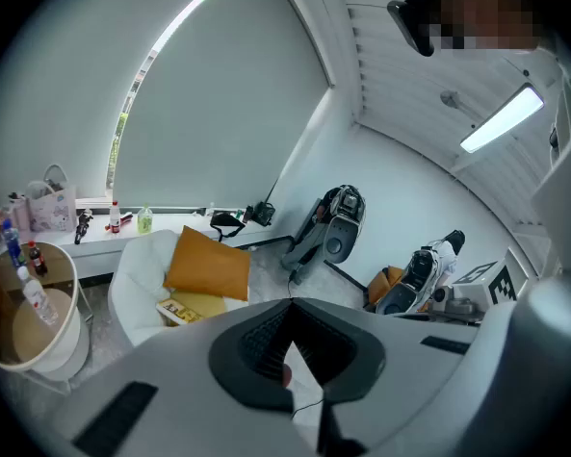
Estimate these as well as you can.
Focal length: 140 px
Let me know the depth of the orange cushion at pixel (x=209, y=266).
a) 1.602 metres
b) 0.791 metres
b
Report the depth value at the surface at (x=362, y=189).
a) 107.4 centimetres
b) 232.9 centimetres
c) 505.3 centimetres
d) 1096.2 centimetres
b
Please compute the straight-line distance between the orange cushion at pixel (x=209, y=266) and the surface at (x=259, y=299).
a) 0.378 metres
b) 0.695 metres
b
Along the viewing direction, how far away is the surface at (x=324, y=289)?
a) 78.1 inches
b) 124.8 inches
a
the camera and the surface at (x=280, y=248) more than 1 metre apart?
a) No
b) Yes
b
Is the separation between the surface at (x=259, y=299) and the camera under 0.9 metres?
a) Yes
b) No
b
